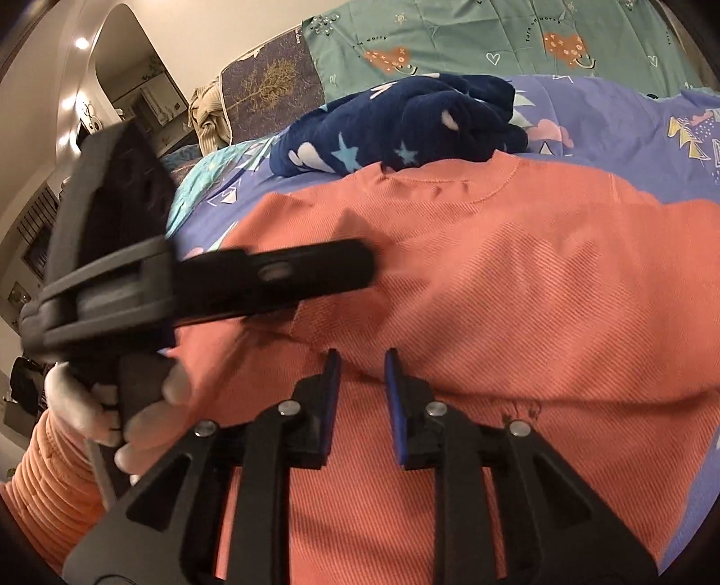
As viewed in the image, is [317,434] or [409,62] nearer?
[317,434]

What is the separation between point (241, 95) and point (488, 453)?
1385 millimetres

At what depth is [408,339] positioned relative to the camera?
0.125 m

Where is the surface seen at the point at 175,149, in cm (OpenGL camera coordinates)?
(-212.2, 154.2, -234.8)

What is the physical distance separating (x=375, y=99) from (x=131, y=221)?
256 mm

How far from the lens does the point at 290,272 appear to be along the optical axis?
0.083m

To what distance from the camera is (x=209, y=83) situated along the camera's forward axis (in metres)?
0.997

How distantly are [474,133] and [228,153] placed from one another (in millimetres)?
676

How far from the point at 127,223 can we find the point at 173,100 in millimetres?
4363

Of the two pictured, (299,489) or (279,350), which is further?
(279,350)

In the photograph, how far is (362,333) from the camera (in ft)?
0.446

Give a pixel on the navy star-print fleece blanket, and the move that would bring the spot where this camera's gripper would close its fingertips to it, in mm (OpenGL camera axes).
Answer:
(405,130), offset (39, 175, -89)

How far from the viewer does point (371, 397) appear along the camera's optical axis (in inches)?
4.81

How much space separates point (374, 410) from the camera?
0.385 feet

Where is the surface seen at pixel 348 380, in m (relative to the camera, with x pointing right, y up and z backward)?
(-0.006, -0.048, -0.133)

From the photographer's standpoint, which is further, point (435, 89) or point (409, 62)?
point (409, 62)

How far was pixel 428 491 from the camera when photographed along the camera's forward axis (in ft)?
0.278

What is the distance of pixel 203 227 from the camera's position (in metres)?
0.470
